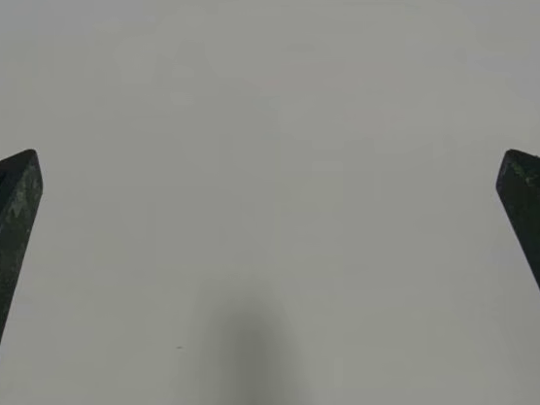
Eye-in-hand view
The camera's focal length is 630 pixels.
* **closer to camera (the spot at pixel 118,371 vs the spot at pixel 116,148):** The spot at pixel 118,371
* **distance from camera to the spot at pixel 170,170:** 24.6 centimetres
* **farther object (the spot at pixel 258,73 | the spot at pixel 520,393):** The spot at pixel 258,73
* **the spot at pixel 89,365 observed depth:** 18.6 centimetres
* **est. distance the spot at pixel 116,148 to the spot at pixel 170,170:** 2.6 centimetres
